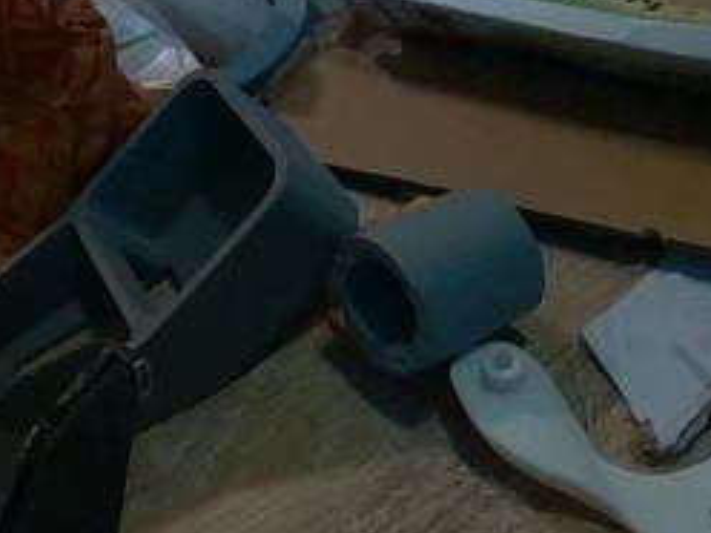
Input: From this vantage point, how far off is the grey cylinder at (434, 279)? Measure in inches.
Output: around 8.3 inches
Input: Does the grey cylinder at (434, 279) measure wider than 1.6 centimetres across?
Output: yes
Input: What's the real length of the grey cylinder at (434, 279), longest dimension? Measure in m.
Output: around 0.041 metres
